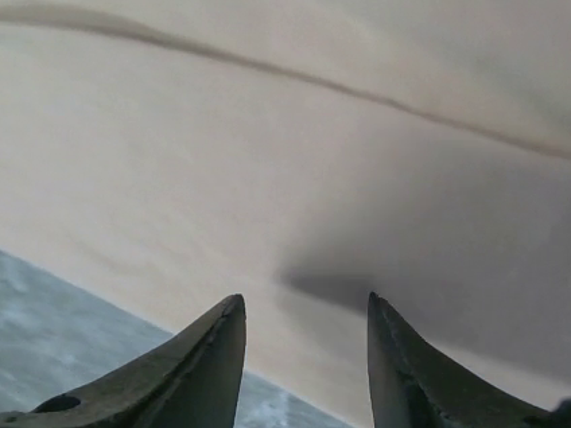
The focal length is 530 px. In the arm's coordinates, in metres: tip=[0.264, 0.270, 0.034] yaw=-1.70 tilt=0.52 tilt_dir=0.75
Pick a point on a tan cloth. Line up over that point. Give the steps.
Tan cloth: at (253, 93)
Spot straight below the gripper: (325, 280)
Offset right in the image: about -0.018 m
Offset up in the image: about 0.055 m
Image right, in the arm's axes = (cos(yaw), sin(yaw)) = (cos(-1.70), sin(-1.70)) = (-0.129, -0.992)
Image up, in the arm's axes = (-sin(yaw), cos(yaw)) = (0.992, -0.129)
Move = offset right * image right + offset up * image up = -0.018 * (-0.129, -0.992) + 0.055 * (0.992, -0.129) = (0.057, 0.011) m
Target = tip + move = (0.264, 0.270) + (0.057, 0.011) = (0.321, 0.281) m
Distance to move = sqrt(0.057^2 + 0.011^2) = 0.058 m
Already lined up (within 0.02 m)? 0.058 >= 0.02, so no
